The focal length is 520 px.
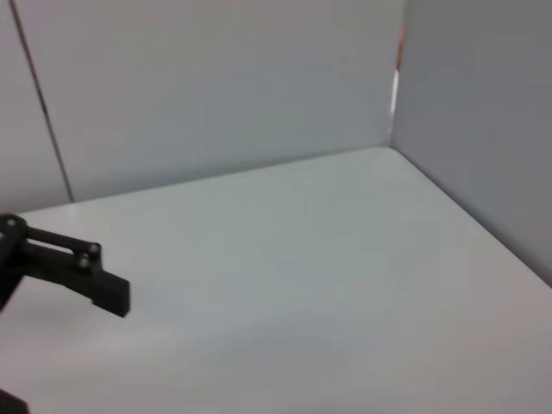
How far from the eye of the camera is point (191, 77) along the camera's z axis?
55.9cm

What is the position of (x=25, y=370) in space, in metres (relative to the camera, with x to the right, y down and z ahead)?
(-0.195, 0.123, 0.401)

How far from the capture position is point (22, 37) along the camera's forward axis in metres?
0.488

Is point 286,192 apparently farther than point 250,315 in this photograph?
Yes

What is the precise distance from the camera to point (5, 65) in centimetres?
49.6

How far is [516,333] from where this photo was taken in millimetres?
430

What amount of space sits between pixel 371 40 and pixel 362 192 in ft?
0.578

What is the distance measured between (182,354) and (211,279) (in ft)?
0.278

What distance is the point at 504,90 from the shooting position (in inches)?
19.21

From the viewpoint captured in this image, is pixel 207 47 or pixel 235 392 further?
pixel 207 47

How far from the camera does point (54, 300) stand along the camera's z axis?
460 millimetres

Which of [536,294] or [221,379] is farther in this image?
[536,294]

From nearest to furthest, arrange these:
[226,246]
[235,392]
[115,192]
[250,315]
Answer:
[235,392], [250,315], [226,246], [115,192]

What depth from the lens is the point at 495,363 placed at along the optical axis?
15.97 inches

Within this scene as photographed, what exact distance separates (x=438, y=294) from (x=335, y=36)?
12.01 inches

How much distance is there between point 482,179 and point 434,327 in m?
0.185

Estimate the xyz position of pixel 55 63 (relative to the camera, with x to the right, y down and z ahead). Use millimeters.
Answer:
(-218, -140, 509)

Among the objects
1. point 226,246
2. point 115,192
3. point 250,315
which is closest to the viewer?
point 250,315

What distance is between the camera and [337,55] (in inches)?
23.60

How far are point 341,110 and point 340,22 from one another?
0.106m

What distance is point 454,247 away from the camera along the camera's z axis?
518 millimetres

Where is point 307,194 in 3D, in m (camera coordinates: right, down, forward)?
(0.029, -0.016, 0.595)

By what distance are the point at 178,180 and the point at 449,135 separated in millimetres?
316
